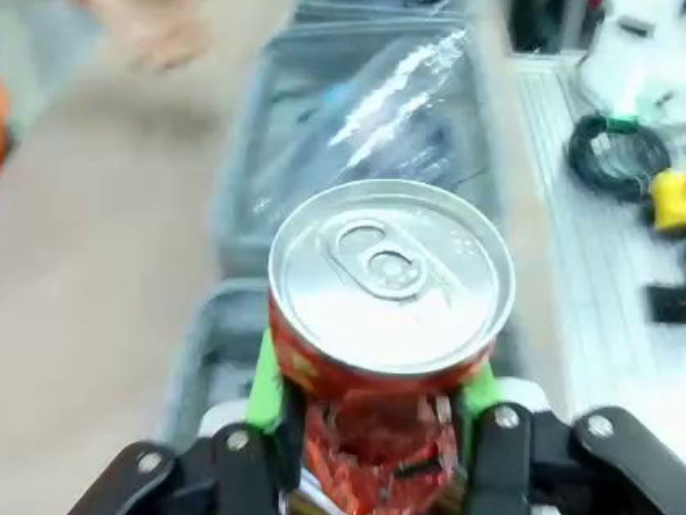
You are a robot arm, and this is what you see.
The can at (388, 271) has a depth from the camera of 11.2 cm.
In reality, the can at (388, 271) is 4.7 cm wide.
